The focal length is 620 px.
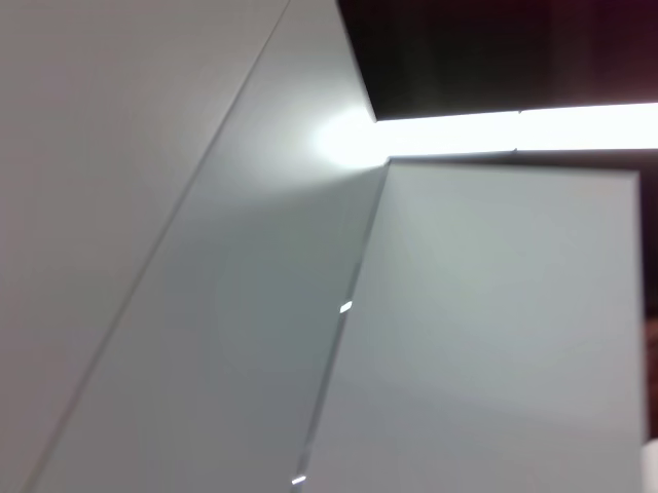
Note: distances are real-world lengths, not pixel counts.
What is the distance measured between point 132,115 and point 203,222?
0.423 ft

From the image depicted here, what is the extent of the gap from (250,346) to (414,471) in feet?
0.875

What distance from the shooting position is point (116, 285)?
0.499 meters

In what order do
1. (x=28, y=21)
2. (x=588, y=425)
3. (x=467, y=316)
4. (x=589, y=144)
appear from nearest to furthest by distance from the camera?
(x=28, y=21)
(x=588, y=425)
(x=467, y=316)
(x=589, y=144)

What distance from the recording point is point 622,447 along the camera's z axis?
74.0cm

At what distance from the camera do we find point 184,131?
56.0 centimetres

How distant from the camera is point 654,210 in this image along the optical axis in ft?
7.552

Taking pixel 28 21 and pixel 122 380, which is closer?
pixel 28 21

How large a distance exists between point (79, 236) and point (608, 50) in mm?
1915

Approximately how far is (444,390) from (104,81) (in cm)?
57.2

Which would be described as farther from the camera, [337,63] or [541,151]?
[541,151]

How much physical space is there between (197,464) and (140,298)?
192 millimetres

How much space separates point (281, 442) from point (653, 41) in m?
1.733

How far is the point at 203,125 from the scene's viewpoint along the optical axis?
584 mm

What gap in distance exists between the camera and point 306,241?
2.611ft

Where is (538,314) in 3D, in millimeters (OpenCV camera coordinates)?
(294, 90, 855)

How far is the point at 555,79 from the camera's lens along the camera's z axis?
2088mm

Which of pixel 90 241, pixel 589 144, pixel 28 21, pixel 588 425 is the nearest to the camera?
pixel 28 21

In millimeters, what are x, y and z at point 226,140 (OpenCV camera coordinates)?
(-94, -108, 620)

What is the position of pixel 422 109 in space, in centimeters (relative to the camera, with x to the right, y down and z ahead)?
(38.1, -53.1, 238.4)

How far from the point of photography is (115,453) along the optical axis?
50.7cm

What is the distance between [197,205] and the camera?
58.5 cm

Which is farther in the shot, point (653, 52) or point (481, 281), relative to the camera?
point (653, 52)
